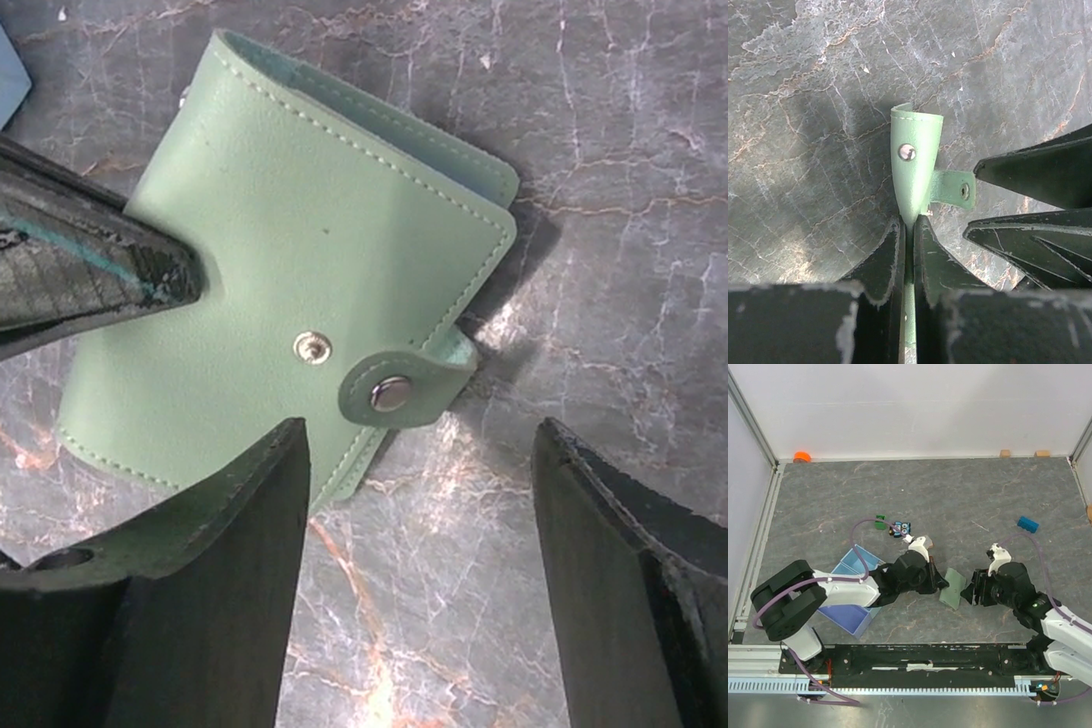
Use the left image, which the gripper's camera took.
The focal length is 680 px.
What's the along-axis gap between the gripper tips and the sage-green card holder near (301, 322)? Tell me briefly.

Around 23 mm forward.

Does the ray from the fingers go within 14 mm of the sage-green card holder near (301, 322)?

No.

